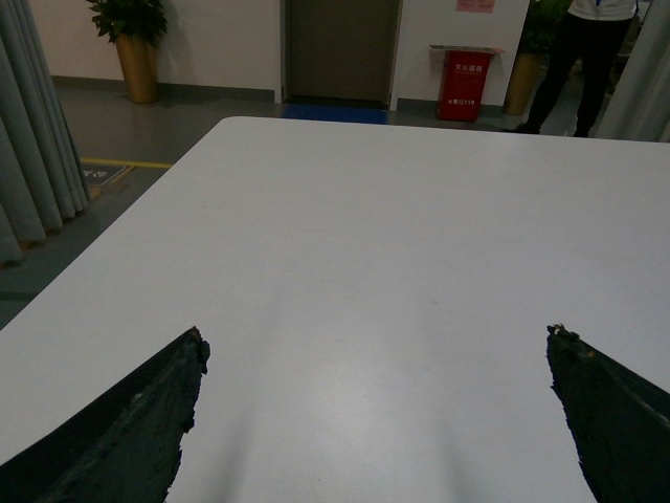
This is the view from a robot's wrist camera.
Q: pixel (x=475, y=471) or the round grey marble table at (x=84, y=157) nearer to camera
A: Can't see any round grey marble table.
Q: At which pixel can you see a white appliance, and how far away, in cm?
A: Not in this picture.
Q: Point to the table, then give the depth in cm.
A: (x=366, y=210), 41.6 centimetres
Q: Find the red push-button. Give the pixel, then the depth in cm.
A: Not in the image.
